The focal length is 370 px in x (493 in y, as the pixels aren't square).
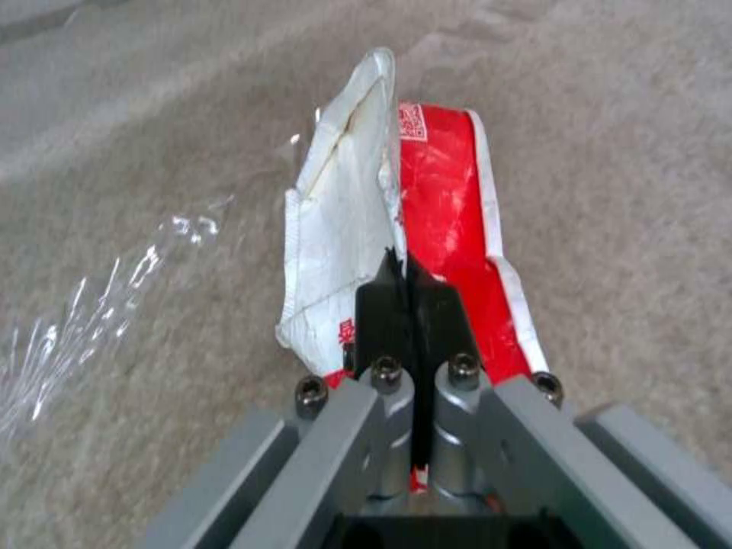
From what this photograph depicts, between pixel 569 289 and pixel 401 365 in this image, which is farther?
pixel 569 289

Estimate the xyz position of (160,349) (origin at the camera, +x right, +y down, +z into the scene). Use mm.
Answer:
(-93, 25, 167)

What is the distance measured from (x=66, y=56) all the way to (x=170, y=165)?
203 millimetres

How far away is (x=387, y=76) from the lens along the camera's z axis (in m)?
0.16

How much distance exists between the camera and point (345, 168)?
0.582 ft

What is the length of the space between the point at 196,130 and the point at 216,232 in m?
0.09

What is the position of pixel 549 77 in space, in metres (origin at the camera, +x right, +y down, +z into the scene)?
(0.135, -0.110, 0.270)

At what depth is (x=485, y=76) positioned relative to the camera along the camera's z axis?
27.6 cm

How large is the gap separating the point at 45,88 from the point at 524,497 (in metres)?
0.41

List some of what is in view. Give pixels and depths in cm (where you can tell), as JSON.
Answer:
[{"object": "red-and-white carton", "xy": [435, 198], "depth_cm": 16.9}, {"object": "clear plastic film", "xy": [76, 329]}]

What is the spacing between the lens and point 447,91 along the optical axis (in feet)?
0.88

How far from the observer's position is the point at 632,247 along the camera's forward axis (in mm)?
182

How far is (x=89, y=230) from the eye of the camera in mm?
213

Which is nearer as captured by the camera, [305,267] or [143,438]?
[143,438]

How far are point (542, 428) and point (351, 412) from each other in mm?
37

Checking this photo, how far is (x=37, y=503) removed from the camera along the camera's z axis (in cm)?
13.5

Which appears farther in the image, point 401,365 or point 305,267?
point 305,267

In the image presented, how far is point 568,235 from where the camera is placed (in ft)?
0.62
